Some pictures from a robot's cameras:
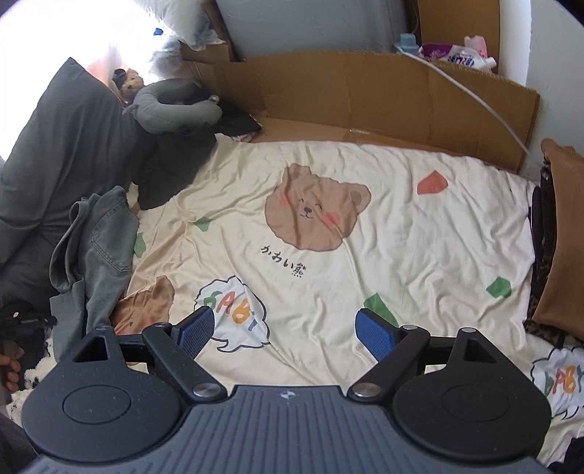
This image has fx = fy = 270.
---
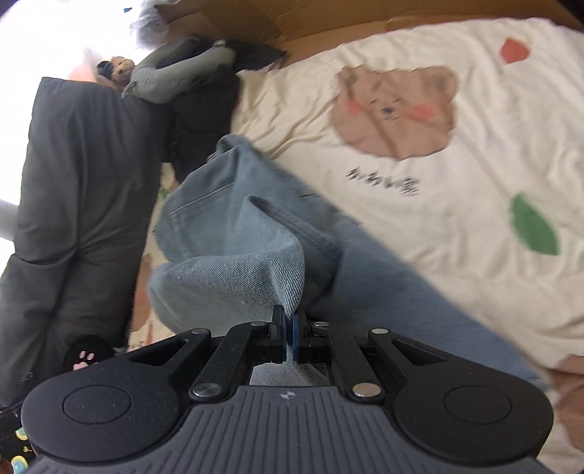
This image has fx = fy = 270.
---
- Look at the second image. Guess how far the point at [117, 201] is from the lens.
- Maybe 23.1 inches.
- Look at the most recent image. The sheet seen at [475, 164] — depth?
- The sheet seen at [475, 164] sits about 9.8 inches away.
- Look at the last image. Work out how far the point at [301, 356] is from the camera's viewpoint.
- 3.8 inches from the camera.
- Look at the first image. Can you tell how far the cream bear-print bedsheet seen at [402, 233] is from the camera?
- It's about 17.3 inches away.
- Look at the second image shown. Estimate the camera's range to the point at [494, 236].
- Looks like 8.8 inches.
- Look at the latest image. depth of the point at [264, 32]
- Roughly 22.1 inches from the viewpoint.
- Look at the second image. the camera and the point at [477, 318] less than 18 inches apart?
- yep
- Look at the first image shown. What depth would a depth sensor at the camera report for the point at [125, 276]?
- 21.0 inches.
